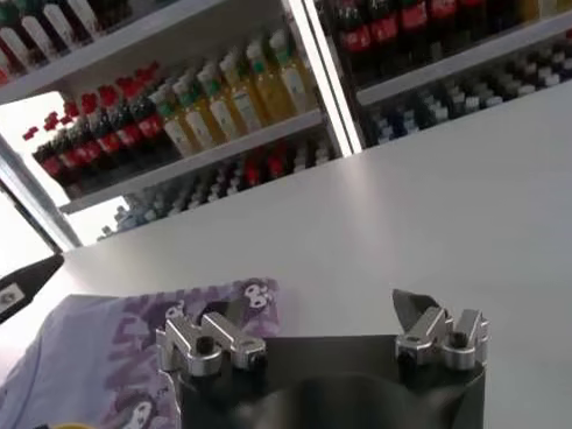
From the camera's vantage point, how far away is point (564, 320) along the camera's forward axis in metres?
0.219

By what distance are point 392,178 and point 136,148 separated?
928 millimetres

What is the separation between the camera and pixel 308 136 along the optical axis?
1288 mm

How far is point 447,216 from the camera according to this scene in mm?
343

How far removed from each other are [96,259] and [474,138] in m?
0.550

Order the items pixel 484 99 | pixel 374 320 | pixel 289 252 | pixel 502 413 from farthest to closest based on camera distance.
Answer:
pixel 484 99, pixel 289 252, pixel 374 320, pixel 502 413

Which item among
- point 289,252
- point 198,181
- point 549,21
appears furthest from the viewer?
point 198,181

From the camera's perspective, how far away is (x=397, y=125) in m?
1.138

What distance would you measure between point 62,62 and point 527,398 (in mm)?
1248

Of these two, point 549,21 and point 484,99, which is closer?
point 549,21

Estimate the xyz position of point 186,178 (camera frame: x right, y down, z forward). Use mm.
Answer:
(-354, -128, 1419)

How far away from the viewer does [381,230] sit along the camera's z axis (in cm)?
36.6

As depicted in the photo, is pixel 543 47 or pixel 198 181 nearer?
pixel 543 47

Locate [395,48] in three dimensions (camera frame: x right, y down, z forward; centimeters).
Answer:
(27.5, -41.5, 95.2)

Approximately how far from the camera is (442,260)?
30.2 centimetres

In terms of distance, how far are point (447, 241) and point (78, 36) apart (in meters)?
1.114

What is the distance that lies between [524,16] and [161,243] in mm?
969

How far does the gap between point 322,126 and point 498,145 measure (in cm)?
89.0

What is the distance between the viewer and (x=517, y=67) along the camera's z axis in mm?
1086

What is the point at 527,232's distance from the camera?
0.943 feet

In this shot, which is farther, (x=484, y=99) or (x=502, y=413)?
(x=484, y=99)

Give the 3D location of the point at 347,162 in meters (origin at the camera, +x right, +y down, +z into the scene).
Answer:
(0.083, -0.069, 0.512)

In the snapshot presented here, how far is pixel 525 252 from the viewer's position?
0.897 ft
